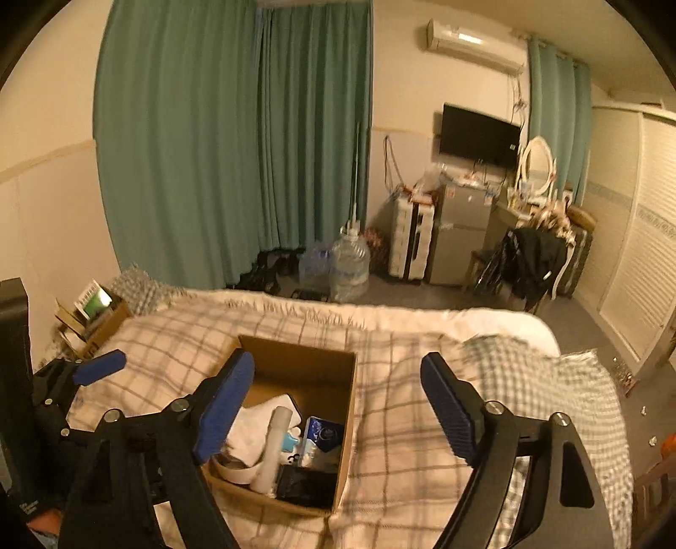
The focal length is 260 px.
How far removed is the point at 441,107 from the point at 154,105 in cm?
197.2

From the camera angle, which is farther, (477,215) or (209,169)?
(477,215)

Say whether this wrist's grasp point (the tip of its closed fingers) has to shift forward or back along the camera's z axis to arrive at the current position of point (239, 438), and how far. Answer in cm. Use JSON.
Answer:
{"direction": "forward", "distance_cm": 13.0}

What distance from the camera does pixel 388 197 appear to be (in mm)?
2079

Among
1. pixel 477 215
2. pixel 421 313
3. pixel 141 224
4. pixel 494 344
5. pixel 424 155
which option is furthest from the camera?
pixel 424 155

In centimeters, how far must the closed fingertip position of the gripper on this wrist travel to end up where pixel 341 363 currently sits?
25.0

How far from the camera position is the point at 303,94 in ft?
5.69

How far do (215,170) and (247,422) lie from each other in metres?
1.55

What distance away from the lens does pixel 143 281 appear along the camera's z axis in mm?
639

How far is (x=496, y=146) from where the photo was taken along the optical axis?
1646 mm

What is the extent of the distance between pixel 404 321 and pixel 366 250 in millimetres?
1111

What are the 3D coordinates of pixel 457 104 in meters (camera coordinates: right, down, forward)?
(0.967, -1.447, 1.579)

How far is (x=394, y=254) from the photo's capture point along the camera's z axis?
188.7cm

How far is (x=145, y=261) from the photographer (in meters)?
0.91

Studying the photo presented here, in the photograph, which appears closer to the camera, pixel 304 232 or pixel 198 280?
pixel 198 280

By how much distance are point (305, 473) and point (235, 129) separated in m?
1.92

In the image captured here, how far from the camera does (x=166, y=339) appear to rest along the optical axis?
0.40 m

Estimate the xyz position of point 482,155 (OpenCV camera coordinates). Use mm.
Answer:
(1189, -1058, 1719)

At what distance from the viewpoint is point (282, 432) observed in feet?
0.97

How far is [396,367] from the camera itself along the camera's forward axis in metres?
0.43

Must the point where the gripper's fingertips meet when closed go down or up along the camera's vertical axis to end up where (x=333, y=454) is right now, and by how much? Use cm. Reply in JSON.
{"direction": "down", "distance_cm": 18.5}

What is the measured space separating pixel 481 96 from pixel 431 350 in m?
2.22

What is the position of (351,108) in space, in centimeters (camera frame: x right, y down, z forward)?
(10.9, -142.3, 177.7)

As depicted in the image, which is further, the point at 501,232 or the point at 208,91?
the point at 501,232

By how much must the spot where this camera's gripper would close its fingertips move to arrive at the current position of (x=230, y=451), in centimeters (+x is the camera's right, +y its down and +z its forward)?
(-13.1, 16.6, 11.8)

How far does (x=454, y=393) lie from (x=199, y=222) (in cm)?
154.1

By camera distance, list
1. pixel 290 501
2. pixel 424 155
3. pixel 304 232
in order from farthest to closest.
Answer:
1. pixel 304 232
2. pixel 424 155
3. pixel 290 501
